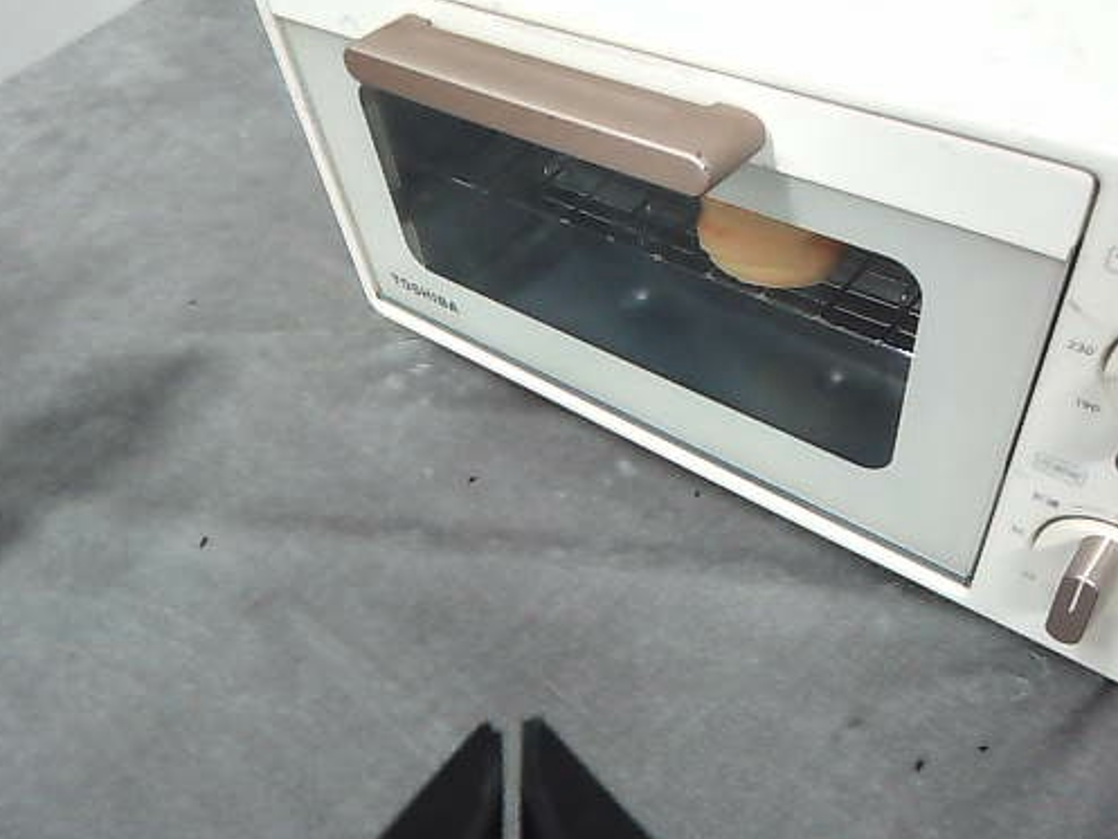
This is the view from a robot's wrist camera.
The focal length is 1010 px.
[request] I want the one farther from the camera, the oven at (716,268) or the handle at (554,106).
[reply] The oven sits farther back.
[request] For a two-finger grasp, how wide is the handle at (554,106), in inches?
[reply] The handle at (554,106): about 1.0 in.
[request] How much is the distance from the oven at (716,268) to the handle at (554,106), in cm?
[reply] Roughly 9.5 cm.
